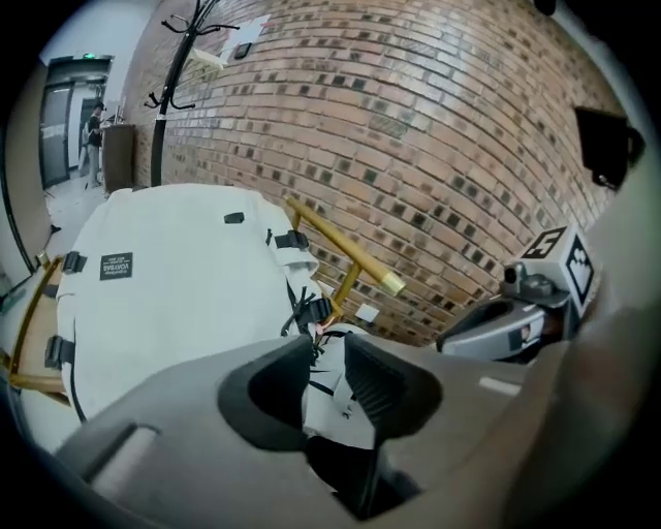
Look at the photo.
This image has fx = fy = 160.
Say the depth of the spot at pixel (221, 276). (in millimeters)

153 mm

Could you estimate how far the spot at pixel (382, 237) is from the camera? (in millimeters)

561 mm

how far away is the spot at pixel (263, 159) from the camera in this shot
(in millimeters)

570 mm

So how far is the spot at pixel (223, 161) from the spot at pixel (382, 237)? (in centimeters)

86.1 cm

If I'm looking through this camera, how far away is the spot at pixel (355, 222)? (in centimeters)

57.1 cm

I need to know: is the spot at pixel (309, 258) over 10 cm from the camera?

yes

